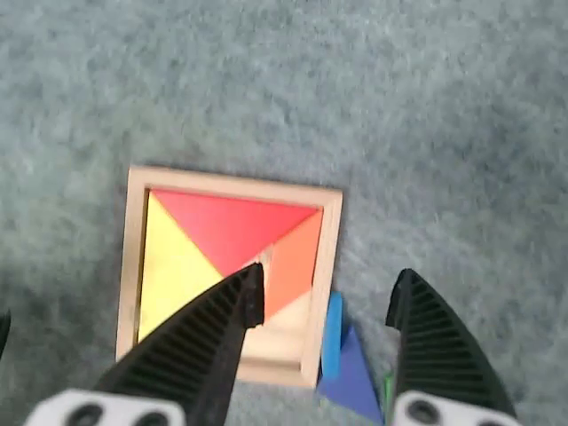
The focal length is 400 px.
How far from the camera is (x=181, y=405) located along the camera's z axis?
0.255 ft

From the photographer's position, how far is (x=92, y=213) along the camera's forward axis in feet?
0.79

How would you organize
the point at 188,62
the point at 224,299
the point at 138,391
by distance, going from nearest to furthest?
the point at 138,391 → the point at 224,299 → the point at 188,62

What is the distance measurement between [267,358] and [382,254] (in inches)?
3.68

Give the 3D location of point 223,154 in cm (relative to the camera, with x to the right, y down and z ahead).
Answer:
(-4.0, -3.4, 23.1)

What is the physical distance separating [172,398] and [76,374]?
0.716ft

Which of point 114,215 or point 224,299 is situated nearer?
point 224,299

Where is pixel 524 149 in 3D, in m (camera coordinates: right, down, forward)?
(0.130, -0.036, 0.225)

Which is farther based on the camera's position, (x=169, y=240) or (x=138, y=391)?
(x=169, y=240)

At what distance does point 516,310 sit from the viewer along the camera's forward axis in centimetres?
23.9

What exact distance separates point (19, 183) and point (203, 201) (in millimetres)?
114

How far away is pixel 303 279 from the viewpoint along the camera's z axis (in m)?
0.23

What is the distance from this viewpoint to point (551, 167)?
0.743 feet

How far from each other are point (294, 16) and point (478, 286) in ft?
0.61

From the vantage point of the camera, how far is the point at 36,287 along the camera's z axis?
249 millimetres

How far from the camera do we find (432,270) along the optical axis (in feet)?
0.78

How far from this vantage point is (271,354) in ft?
0.79

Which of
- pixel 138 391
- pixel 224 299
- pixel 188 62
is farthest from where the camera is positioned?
pixel 188 62

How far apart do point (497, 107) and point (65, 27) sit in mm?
244

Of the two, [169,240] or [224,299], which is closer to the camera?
[224,299]

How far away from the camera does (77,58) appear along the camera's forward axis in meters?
0.23

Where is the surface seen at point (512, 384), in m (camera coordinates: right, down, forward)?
(0.135, 0.105, 0.246)

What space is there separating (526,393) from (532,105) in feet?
0.57
